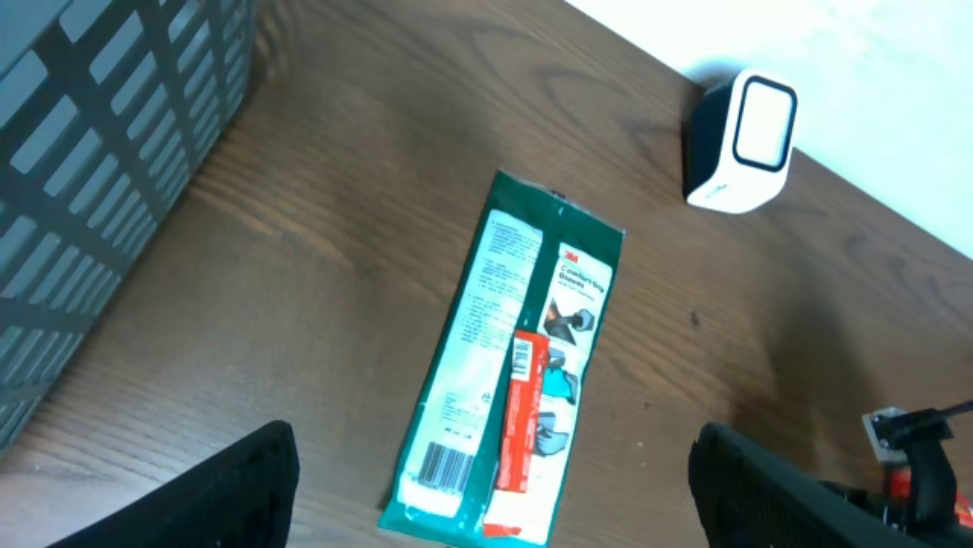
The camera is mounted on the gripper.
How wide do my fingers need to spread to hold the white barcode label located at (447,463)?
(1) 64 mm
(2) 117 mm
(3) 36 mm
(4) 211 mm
3
